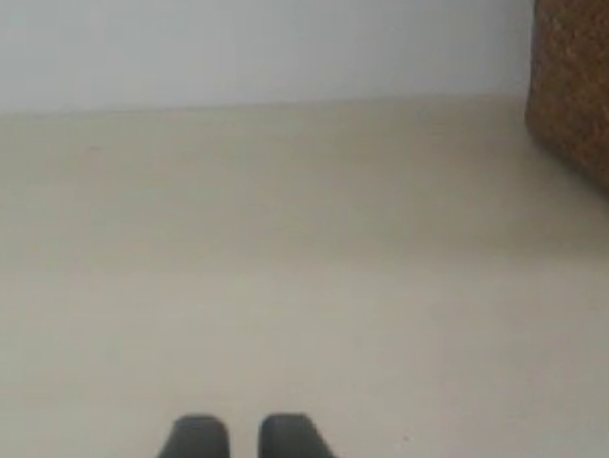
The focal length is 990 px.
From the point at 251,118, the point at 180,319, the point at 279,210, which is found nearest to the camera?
the point at 180,319

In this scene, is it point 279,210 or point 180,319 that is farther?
point 279,210

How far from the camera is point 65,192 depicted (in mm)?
581

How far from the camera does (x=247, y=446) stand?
0.394 m

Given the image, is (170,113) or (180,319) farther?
(170,113)

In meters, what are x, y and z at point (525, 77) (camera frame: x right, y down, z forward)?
(0.151, -0.104, 0.696)

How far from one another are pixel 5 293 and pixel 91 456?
133 millimetres

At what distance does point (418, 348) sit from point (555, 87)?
205 millimetres

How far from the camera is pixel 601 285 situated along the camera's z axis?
493 mm

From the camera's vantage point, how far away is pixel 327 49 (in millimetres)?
675

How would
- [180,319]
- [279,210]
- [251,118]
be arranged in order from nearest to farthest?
[180,319]
[279,210]
[251,118]

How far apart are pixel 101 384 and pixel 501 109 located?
1.192 ft

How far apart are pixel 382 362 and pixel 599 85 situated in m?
0.201

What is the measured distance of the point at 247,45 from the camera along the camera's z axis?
0.670 meters

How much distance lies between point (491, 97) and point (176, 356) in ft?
1.126

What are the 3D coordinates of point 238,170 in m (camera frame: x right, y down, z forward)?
(-0.040, -0.036, 0.605)

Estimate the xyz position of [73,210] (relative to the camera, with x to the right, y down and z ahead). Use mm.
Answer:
(-132, -10, 562)

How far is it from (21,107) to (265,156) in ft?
0.611

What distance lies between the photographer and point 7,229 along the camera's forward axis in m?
0.545

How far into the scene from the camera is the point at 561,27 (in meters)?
0.545

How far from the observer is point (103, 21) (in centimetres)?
65.4

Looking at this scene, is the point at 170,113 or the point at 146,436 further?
the point at 170,113

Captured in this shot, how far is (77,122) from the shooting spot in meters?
0.670
